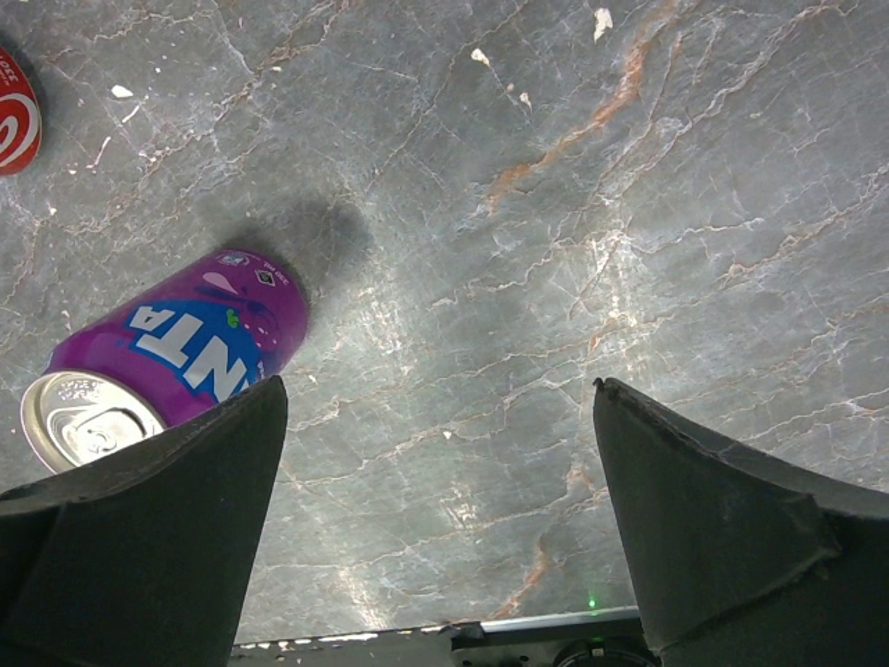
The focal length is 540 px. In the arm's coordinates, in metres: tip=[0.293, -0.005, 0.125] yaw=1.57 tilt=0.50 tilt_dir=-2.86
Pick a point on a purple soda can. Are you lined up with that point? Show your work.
Purple soda can: at (220, 327)
Going straight down, the gripper lands at: (476, 271)
Offset right in the image: about -0.090 m
Offset up in the image: about -0.003 m
Image right, in the arm's axes = (cos(yaw), sin(yaw)) = (cos(1.57), sin(1.57)) = (0.001, 1.000)
Image up, in the arm's axes = (-sin(yaw), cos(yaw)) = (-1.000, 0.001)
Move = offset right * image right + offset up * image up = -0.090 * (0.001, 1.000) + (-0.003) * (-1.000, 0.001) = (0.003, -0.090) m
Target = tip + move = (0.293, -0.005) + (0.003, -0.090) = (0.296, -0.095) m
Distance to move = sqrt(0.003^2 + (-0.090)^2) = 0.090 m
Lined up (within 0.02 m)? 0.090 >= 0.02, so no
